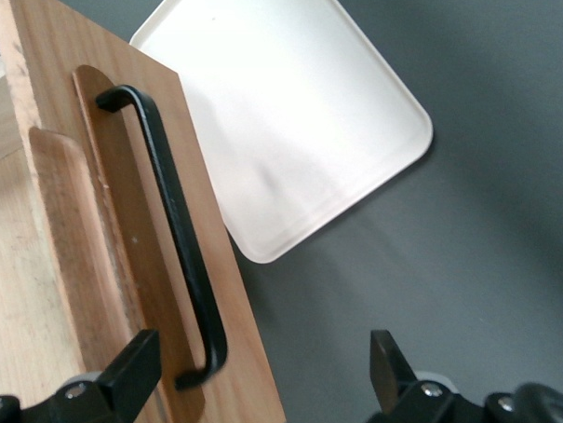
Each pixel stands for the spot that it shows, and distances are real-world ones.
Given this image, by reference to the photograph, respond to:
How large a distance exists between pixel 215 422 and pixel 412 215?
284 millimetres

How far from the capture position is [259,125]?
45.1cm

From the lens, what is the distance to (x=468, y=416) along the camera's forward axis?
91 millimetres

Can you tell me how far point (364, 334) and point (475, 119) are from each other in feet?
0.859

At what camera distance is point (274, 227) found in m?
0.447

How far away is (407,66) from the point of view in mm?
388

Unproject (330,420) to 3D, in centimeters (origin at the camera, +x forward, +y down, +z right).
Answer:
(42.9, 25.3, 6.0)

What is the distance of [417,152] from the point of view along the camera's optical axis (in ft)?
1.259

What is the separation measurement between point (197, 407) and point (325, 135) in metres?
0.315

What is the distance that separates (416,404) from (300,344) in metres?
0.372

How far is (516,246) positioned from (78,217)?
1.247 ft

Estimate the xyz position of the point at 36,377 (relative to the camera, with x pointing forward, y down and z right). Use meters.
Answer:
(0.276, 0.129, -0.190)

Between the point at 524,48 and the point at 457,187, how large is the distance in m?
0.147

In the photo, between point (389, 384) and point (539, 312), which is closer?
point (389, 384)

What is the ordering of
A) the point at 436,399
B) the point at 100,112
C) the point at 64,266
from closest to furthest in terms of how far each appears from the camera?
the point at 436,399
the point at 64,266
the point at 100,112

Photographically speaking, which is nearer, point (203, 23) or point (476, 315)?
point (476, 315)

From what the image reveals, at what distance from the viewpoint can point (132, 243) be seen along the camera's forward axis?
0.185 metres

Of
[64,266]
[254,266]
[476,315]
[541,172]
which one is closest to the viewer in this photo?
[64,266]

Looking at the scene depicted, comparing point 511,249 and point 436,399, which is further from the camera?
point 511,249

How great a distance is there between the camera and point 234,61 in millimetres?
461

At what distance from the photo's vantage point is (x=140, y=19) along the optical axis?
515mm

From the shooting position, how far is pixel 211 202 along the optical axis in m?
0.291

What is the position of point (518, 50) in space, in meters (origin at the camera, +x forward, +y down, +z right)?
(0.350, -0.159, 0.234)
